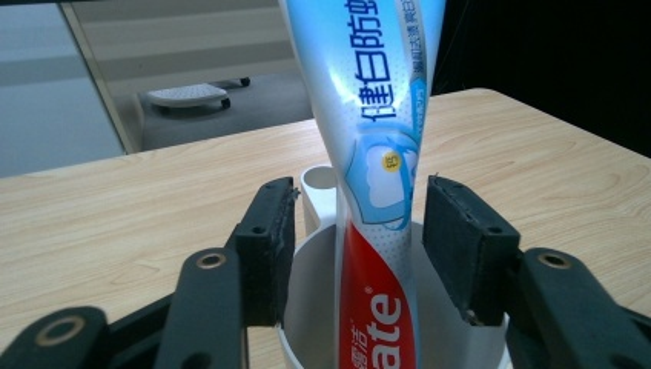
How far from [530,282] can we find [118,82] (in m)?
1.50

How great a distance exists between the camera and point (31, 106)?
1.18 metres

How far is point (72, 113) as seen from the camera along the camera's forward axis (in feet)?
4.05

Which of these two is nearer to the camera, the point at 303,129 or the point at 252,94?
the point at 303,129

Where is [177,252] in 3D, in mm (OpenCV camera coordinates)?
(-114, 52, 254)

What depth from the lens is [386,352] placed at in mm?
85

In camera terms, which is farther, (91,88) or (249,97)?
(249,97)

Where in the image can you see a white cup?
(315,283)

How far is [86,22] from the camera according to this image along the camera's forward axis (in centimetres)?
111.7

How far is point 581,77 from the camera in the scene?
1.06 metres

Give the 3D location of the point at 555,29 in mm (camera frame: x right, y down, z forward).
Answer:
(776, -524, 1119)

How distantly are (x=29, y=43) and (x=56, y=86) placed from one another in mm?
144

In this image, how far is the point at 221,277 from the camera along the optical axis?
0.06 m

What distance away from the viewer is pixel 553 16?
3.659ft

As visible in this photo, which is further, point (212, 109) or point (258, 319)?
point (212, 109)

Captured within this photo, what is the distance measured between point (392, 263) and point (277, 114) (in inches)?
72.02

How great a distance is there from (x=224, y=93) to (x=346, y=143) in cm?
197.5

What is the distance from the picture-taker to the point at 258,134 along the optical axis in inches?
16.01
